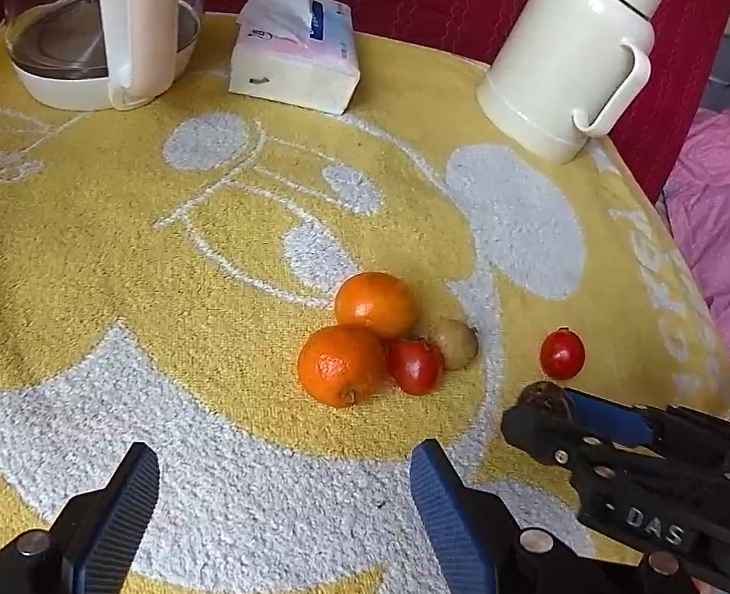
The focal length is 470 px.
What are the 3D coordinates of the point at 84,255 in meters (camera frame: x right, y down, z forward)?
(-0.144, -0.024, 0.212)

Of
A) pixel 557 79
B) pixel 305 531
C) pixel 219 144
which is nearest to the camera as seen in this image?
pixel 305 531

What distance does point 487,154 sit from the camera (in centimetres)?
39.0

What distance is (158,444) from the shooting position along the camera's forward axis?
7.15 inches

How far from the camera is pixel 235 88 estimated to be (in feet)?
1.05

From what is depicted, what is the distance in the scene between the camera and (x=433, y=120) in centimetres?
39.4

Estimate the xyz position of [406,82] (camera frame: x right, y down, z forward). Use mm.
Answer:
(46, -204, 417)

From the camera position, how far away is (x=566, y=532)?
0.23 meters

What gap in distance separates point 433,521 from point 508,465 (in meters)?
0.15

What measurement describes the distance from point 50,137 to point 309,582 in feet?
1.00

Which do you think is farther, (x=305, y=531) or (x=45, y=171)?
(x=45, y=171)

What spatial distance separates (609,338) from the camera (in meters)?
0.33

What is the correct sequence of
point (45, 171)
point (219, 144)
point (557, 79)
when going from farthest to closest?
1. point (557, 79)
2. point (219, 144)
3. point (45, 171)

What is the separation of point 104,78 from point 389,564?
0.33 m

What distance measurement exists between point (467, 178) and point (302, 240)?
0.525 feet

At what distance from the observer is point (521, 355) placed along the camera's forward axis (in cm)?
28.2

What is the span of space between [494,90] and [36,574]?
489 millimetres

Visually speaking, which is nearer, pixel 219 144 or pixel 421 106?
pixel 219 144

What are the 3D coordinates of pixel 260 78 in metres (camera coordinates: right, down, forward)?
(-0.072, -0.163, 0.315)

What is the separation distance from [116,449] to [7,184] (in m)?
0.17

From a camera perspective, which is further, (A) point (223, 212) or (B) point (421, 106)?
(B) point (421, 106)

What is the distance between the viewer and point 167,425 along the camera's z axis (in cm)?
18.8

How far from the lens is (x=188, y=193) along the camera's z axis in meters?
0.25
